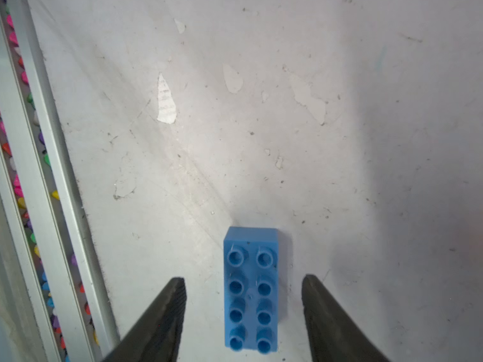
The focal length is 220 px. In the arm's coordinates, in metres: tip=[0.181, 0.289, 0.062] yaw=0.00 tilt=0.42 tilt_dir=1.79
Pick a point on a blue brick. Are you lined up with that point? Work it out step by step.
Blue brick: pixel (250, 244)
Where the gripper would land: (247, 258)
Gap right in the image ≈ 0.001 m
Gap up in the image ≈ 0.007 m
Image right, in the arm's axes = (cos(yaw), sin(yaw)) = (cos(0.00), sin(0.00)) = (1.000, 0.000)
Image up, in the arm's axes = (-sin(yaw), cos(yaw)) = (0.000, 1.000)
Move = gap right * image right + gap up * image up = 0.001 * (1.000, 0.000) + 0.007 * (0.000, 1.000) = (0.001, 0.007) m
Target = tip + move = (0.181, 0.289) + (0.001, 0.007) = (0.182, 0.296) m
Length of the move = sqrt(0.001^2 + 0.007^2) = 0.007 m
Lined up (within 0.02 m)? 0.007 < 0.02, so yes
